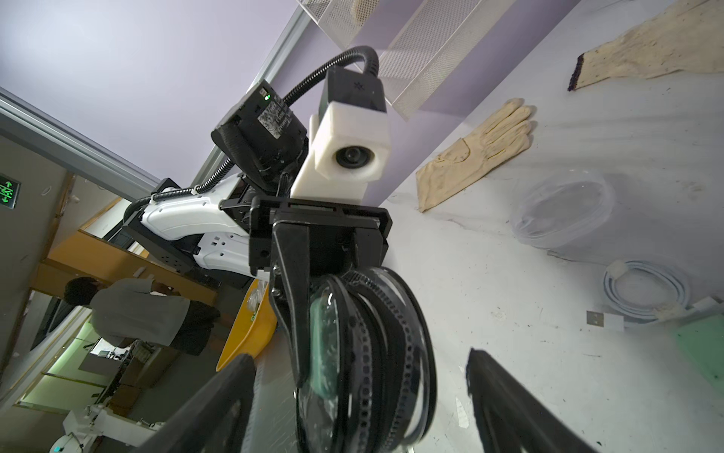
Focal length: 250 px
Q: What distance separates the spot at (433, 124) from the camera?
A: 63.9 centimeters.
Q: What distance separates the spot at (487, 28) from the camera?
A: 43.4 centimeters.
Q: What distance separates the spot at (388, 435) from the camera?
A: 8.9 centimeters.
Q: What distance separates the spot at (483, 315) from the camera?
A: 34.1 centimeters.
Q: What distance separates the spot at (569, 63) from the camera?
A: 44.5 centimeters.
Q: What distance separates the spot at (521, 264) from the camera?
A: 33.7 centimeters.
